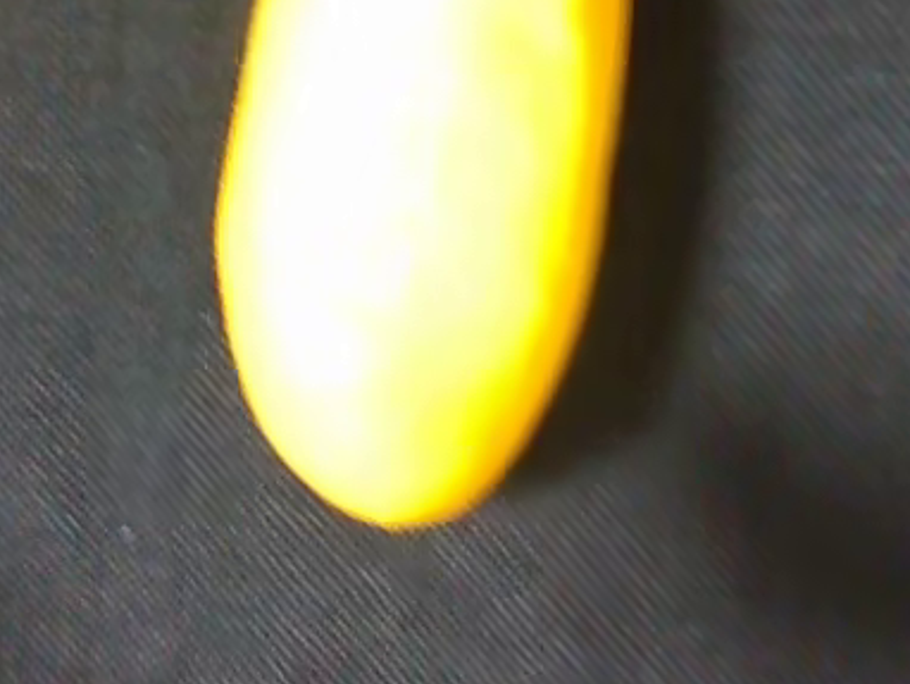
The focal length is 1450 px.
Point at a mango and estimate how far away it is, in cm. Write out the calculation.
Location: (425, 132)
Opposite edges: (239, 87), (613, 159)
Size in pixels = sqrt((613 - 239)^2 + (159 - 87)^2) = 381 px
True size ≈ 5.7 cm
Distance from the camera = focal length * true size / size in pixels = 1450 * 5.7 / 381 = 21.7 cm
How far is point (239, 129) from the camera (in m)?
0.220
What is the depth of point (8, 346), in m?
0.266
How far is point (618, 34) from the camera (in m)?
0.207
